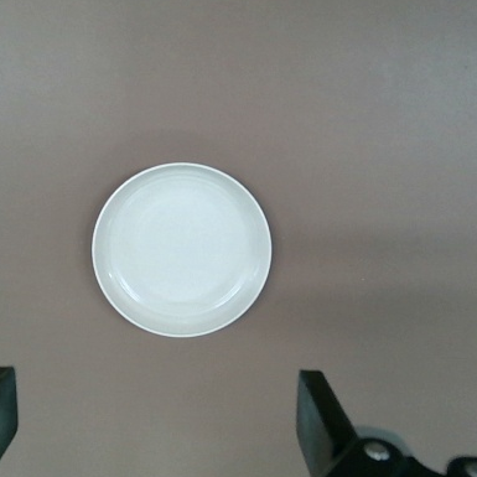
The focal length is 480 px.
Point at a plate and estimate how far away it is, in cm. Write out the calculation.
Pixel: (182, 244)
Endpoints: (92, 249), (270, 249)
Size in pixels = 270 − 92 = 178 px
Actual size ≈ 19.8 cm
Distance = focal length × actual size / size in pixels = 480 × 19.8 / 178 = 53.4 cm
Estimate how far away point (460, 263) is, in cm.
56.2
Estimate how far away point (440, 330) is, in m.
0.574
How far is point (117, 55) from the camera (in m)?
0.519
